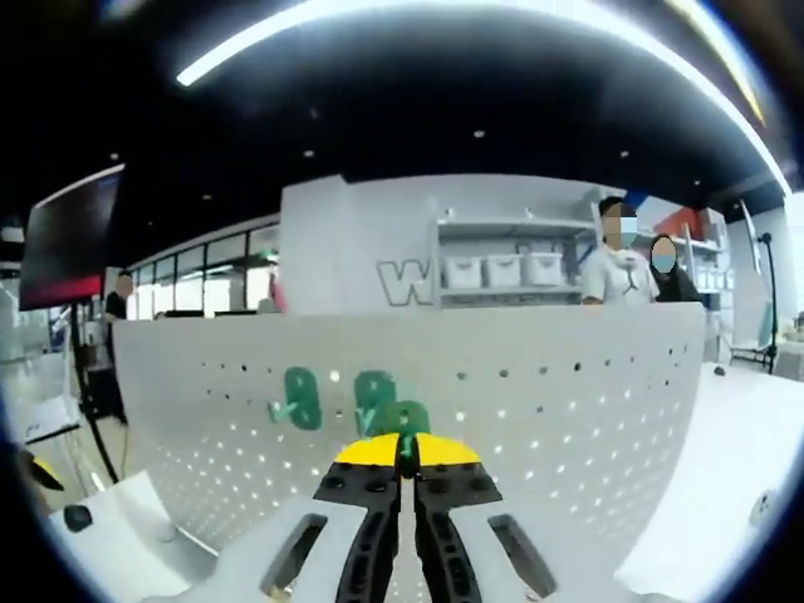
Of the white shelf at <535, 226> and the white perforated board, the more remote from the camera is the white shelf.
